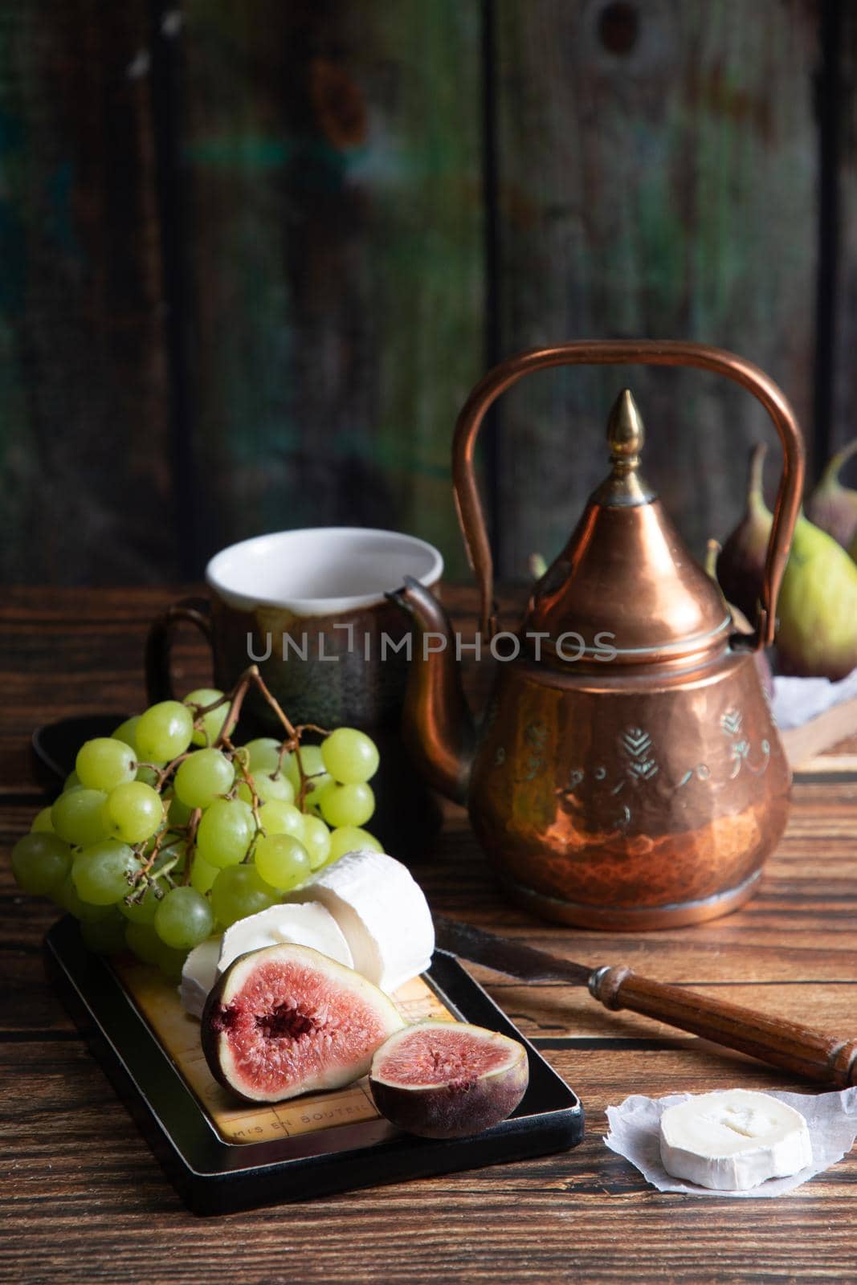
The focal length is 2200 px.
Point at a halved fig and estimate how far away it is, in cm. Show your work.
Location: (291, 1023)
Edges: (202, 1034), (397, 1010)
Apparent size = √((397 − 202)² + (1034 − 1010)²) = 196 px
True size ≈ 5.8 cm
Distance from the camera = focal length × true size ÷ apparent size = 2200 × 5.8 ÷ 196 = 65.1 cm
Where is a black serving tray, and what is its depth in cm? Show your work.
Location: (295, 1156)
Edges: (98, 1059), (576, 1144)
Apparent size = √((576 − 98)² + (1144 − 1059)²) = 485 px
True size ≈ 13.8 cm
Distance from the camera = focal length × true size ÷ apparent size = 2200 × 13.8 ÷ 485 = 62.6 cm
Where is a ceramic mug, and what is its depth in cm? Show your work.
Location: (306, 622)
Edges: (147, 646), (437, 581)
Apparent size = √((437 − 147)² + (646 − 581)²) = 297 px
True size ≈ 10.7 cm
Distance from the camera = focal length × true size ÷ apparent size = 2200 × 10.7 ÷ 297 = 79.3 cm
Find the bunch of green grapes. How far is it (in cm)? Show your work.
Location: (192, 828)
Edges: (19, 882), (377, 768)
Apparent size = √((377 − 19)² + (882 − 768)²) = 376 px
True size ≈ 12.2 cm
Distance from the camera = focal length × true size ÷ apparent size = 2200 × 12.2 ÷ 376 = 71.4 cm
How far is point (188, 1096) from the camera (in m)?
0.643
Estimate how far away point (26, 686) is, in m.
0.989
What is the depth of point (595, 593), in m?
0.724
